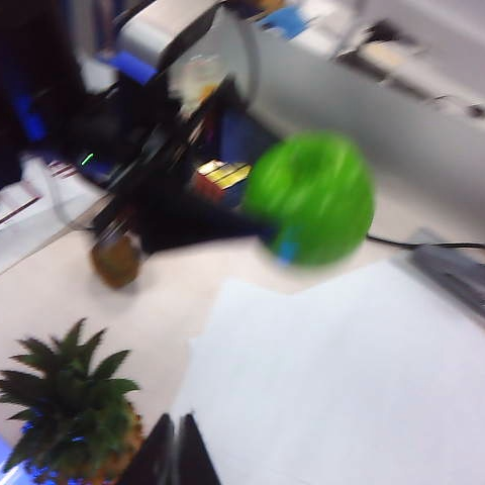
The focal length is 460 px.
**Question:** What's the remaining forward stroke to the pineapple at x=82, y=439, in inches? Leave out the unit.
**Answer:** 5.7

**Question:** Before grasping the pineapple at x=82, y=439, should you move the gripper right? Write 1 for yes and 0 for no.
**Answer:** 0

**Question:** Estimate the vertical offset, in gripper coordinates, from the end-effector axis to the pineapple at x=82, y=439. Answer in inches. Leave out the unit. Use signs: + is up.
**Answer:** -8.4

